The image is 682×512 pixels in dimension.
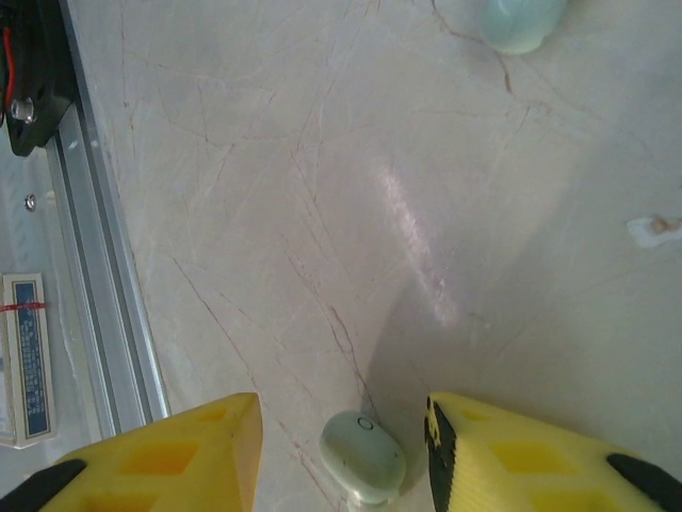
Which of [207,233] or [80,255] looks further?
[80,255]

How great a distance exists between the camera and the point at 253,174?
0.426 feet

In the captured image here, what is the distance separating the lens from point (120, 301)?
184 mm

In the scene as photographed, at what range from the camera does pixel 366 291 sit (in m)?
0.105

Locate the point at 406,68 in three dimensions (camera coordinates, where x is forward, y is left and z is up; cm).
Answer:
(9.7, -1.6, 4.4)

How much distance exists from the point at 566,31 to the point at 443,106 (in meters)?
0.026

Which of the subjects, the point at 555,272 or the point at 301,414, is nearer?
the point at 555,272

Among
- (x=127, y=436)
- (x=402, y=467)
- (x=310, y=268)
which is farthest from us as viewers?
(x=310, y=268)

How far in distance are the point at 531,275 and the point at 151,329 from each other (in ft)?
0.473

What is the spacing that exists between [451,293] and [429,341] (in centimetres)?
1.2

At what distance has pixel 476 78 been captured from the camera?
0.287 ft

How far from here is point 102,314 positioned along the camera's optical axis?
0.641ft

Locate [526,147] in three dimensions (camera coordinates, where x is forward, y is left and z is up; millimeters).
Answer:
(82, -38, 22)

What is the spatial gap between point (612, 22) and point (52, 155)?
257 mm

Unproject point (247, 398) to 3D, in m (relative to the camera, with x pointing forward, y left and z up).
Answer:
(0.086, 0.018, -0.029)

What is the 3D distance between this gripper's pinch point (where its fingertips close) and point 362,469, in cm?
1.3

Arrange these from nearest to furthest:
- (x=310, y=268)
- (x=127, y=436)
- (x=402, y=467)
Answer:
(x=127, y=436) < (x=402, y=467) < (x=310, y=268)

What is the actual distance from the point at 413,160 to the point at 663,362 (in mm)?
61

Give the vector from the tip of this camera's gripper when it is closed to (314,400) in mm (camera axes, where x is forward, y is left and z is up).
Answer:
(24, 7, -5)

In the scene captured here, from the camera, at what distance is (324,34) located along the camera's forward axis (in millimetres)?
112

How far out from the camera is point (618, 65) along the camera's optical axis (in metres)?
0.073

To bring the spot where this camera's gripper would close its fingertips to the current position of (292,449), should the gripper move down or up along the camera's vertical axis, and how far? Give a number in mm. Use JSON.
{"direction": "down", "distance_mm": 21}

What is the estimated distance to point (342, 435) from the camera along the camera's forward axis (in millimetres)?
97

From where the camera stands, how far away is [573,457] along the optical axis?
6.3 cm

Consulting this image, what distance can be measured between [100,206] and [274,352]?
0.126 m

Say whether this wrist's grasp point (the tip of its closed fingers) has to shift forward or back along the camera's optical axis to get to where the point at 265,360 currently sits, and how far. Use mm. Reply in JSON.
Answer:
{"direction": "forward", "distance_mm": 35}

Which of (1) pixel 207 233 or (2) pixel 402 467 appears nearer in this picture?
(2) pixel 402 467
